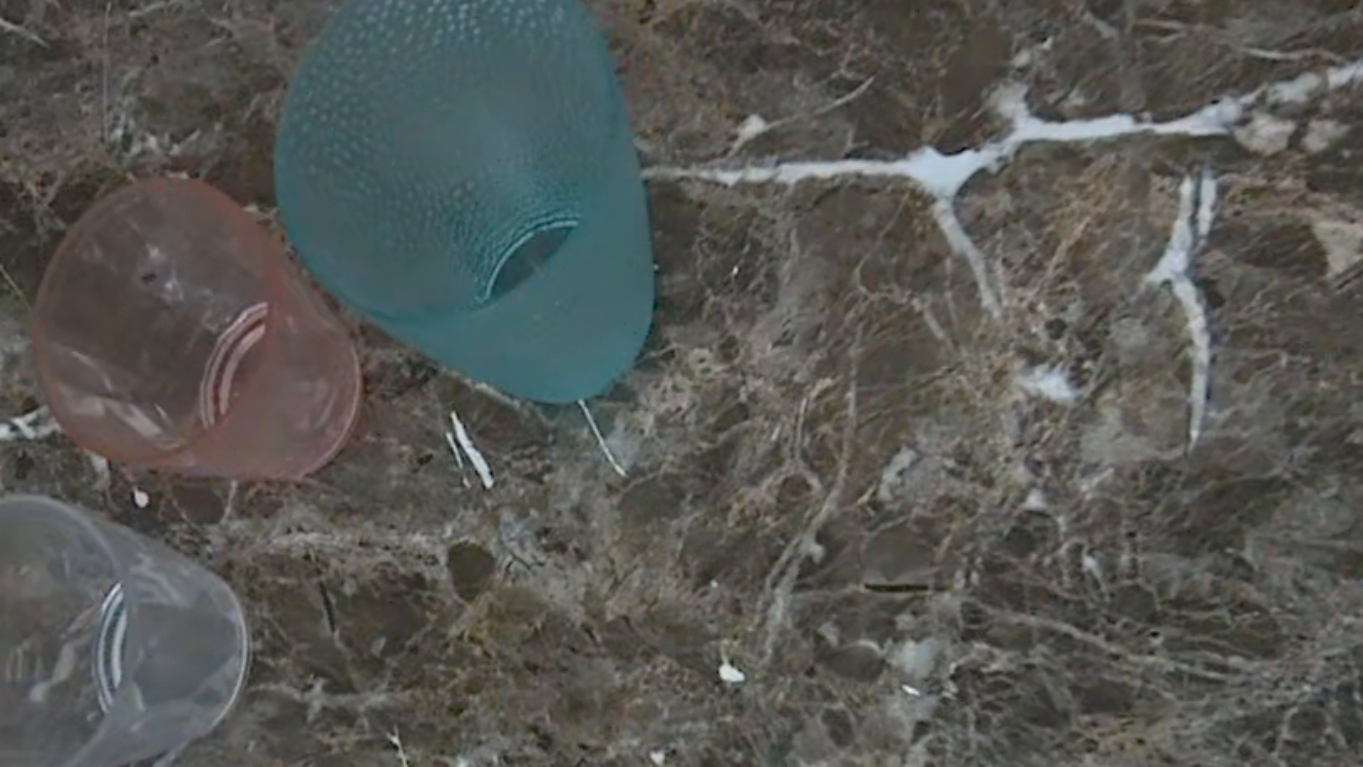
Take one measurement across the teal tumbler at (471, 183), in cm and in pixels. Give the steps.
Physical span ≈ 8.1 cm
Edges: (278, 212), (638, 159)
Apparent span = sqrt((638 - 278)^2 + (212 - 159)^2) = 364 px
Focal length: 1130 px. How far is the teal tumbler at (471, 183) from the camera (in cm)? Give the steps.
Depth = focal length * physical span / apparent span = 1130 * 8.1 / 364 = 25.1 cm
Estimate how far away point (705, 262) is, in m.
0.343
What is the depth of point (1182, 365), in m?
0.306
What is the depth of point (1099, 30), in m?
0.323
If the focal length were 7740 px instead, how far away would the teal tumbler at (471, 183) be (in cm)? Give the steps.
Depth = focal length * physical span / apparent span = 7740 * 8.1 / 364 = 172.2 cm
